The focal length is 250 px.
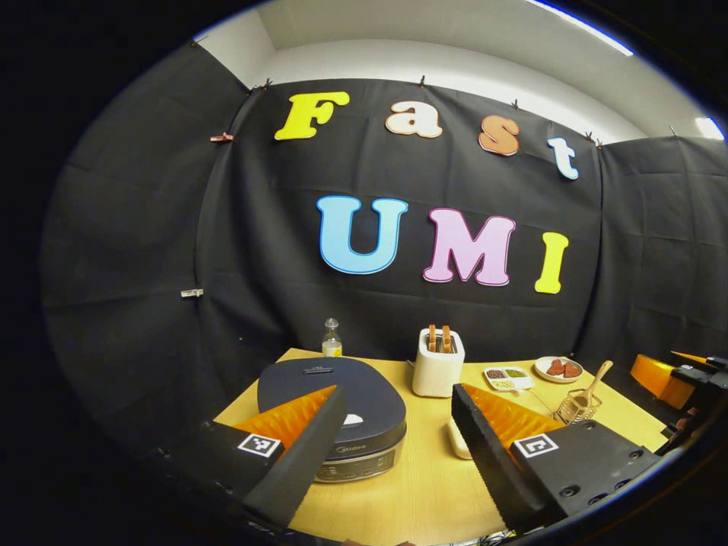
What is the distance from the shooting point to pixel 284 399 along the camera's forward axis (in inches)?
12.03

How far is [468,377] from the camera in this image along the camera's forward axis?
2.190 ft

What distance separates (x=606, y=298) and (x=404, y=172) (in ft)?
3.24

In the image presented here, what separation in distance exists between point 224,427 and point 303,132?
1072 millimetres

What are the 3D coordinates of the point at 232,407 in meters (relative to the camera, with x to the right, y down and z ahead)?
(-0.352, 0.377, 0.464)

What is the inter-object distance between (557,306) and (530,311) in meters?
0.13

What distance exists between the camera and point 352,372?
0.41 metres

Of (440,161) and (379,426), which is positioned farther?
(440,161)

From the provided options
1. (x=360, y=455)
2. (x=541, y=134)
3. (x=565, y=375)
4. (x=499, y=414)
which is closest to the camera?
(x=499, y=414)

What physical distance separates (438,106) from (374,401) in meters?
1.15

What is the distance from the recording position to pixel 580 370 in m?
0.53

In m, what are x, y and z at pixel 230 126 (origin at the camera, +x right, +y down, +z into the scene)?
(-0.665, -0.773, 0.814)

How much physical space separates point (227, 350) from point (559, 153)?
173.1cm

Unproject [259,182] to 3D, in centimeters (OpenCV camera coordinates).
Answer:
(-42.8, -40.8, 85.2)

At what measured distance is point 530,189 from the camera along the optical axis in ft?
2.35

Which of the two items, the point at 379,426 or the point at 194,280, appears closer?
the point at 379,426

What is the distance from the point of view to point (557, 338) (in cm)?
74.1

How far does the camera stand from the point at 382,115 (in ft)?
2.63

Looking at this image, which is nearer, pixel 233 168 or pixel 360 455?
pixel 360 455

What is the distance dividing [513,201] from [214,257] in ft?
3.92

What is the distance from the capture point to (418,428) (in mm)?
443

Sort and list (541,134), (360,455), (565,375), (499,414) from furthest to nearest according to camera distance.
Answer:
(541,134) → (565,375) → (360,455) → (499,414)

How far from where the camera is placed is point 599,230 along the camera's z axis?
643mm
